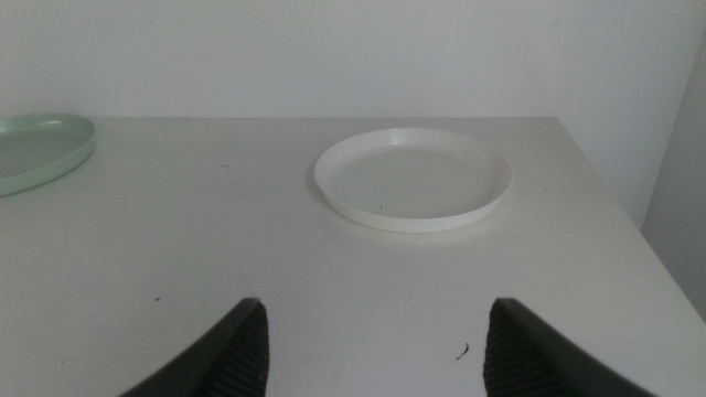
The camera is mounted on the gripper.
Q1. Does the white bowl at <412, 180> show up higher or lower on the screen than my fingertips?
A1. higher

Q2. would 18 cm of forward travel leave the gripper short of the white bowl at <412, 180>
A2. yes

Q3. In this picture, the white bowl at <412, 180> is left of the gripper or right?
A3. right

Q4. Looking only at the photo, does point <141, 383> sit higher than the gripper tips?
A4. no

